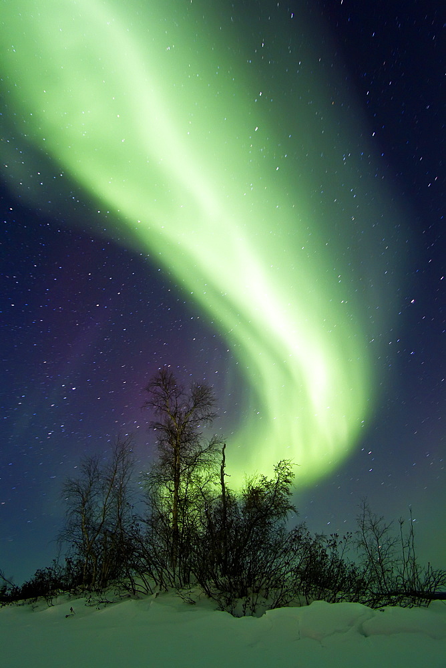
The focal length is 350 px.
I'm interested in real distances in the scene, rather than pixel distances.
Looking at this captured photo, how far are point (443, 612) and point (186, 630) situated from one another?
5.20 metres

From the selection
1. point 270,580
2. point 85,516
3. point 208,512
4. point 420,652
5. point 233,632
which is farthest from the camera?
point 85,516

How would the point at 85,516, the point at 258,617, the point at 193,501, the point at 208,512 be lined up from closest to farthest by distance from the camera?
the point at 258,617
the point at 208,512
the point at 193,501
the point at 85,516

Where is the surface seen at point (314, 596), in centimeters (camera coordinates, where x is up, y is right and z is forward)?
(-618, 217, 827)

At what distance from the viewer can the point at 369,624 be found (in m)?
5.05

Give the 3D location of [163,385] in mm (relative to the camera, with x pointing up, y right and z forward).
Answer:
(-2415, -2825, 16562)

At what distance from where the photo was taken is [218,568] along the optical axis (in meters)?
8.57

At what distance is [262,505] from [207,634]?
4628 mm

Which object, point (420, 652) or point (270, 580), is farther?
point (270, 580)

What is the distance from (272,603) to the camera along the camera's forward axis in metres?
7.57

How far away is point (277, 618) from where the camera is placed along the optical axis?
220 inches

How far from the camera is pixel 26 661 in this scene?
483 cm

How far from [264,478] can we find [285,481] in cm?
64

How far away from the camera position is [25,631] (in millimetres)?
6879

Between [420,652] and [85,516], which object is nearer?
[420,652]

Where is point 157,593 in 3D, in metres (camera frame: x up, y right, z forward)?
(-6.57, -1.67, 8.88)

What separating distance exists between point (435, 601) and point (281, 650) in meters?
7.55

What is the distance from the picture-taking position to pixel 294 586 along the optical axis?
27.3 ft

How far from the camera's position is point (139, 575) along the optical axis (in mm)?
9898

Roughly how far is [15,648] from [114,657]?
220cm

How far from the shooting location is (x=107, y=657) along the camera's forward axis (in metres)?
4.66

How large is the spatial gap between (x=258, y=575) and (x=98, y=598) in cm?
470

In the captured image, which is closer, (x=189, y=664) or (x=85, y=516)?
(x=189, y=664)
